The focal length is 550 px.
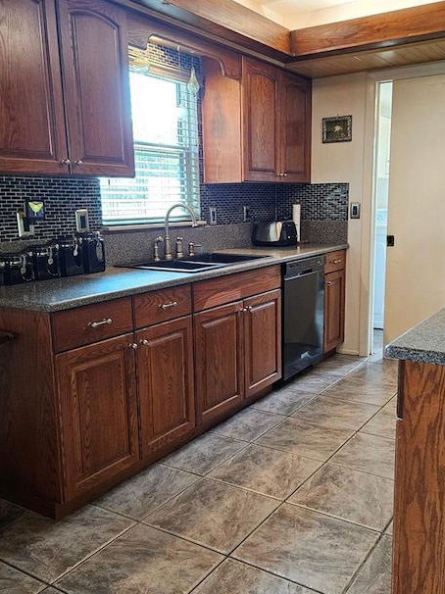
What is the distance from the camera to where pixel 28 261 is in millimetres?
2521

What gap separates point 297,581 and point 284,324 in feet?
6.41

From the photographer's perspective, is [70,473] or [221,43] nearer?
[70,473]

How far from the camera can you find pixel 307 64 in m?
3.80

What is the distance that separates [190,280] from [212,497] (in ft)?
3.31

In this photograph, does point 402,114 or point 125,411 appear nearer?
point 125,411

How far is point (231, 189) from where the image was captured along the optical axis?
4.05 meters

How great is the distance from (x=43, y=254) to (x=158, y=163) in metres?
1.14

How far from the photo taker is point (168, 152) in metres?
3.47

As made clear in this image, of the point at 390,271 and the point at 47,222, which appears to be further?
the point at 390,271

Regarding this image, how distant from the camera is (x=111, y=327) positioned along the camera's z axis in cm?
230

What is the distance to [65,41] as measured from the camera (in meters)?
2.38

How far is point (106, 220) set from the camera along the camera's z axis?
121 inches

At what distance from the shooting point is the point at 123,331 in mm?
2354

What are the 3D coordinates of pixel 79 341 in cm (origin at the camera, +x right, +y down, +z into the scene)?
(-55, 17, 216)

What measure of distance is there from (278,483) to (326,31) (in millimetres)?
2774

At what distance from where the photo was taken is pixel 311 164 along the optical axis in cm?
440

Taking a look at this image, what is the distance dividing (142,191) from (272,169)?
106 centimetres

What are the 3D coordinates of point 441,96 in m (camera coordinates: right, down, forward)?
(1.57, -1.44, 3.89)

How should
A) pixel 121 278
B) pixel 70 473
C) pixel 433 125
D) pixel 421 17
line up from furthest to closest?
pixel 433 125
pixel 421 17
pixel 121 278
pixel 70 473

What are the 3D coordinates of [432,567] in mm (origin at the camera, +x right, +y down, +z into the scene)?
(514, 661, 1305)

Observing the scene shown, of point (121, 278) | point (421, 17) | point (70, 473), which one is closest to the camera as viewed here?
point (70, 473)

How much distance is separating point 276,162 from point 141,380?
83.6 inches
